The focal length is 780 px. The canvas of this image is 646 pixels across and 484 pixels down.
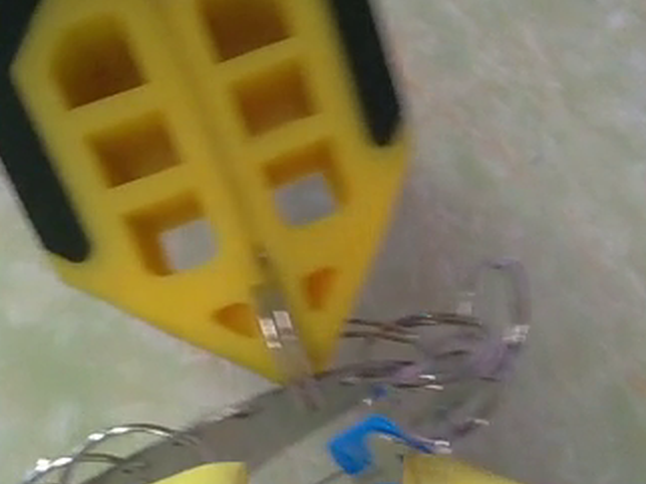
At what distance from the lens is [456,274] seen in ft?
1.25

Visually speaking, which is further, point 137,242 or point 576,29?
point 576,29

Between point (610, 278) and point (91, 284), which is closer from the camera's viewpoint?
point (91, 284)

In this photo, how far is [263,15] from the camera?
4.03 inches

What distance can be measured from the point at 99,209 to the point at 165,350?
22.7cm

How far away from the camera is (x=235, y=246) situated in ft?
0.34

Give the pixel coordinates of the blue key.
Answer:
(362, 446)

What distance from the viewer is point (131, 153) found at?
0.10 metres

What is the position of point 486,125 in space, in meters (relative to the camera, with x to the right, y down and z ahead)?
(0.092, -0.066, 0.440)

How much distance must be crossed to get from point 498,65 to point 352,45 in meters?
0.39

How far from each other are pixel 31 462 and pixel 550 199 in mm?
287

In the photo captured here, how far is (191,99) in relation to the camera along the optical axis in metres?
0.10

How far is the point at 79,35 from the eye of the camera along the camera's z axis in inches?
3.73

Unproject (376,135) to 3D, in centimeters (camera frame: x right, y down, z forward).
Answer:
(0.7, -1.4, 10.3)

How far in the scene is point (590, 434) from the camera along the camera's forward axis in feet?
1.18

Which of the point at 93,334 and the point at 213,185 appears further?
the point at 93,334

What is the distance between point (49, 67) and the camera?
0.09m

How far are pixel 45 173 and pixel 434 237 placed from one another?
0.30 meters
